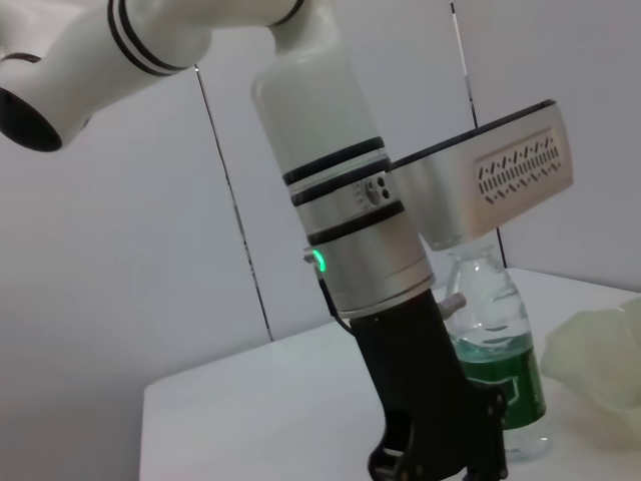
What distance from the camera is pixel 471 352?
442mm

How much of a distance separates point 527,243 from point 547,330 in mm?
263

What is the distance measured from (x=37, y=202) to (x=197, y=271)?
22.8 centimetres

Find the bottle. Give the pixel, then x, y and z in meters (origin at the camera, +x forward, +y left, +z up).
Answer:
(496,352), at (0.435, -0.120, -0.079)

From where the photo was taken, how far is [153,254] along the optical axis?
2.826 feet

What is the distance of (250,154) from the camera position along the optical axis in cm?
88.3

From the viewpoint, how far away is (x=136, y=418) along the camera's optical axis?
0.873 metres

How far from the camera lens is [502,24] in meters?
0.844

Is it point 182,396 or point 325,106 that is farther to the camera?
point 182,396

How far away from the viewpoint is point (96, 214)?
0.837 metres

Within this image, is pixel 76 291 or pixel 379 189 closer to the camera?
pixel 379 189

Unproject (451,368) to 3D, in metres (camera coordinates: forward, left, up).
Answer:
(0.321, -0.065, -0.067)

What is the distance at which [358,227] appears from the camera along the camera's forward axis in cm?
31.1

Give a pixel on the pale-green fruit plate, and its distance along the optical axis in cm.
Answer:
(601,366), 51.8 cm

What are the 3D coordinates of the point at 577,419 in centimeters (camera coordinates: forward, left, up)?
(49.0, -20.0, -14.2)

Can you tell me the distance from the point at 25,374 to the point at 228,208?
35.4cm

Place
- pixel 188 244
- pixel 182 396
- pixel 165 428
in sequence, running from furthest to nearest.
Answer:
pixel 188 244 > pixel 182 396 > pixel 165 428

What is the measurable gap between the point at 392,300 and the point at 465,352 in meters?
0.159

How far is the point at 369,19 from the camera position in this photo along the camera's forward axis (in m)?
0.905
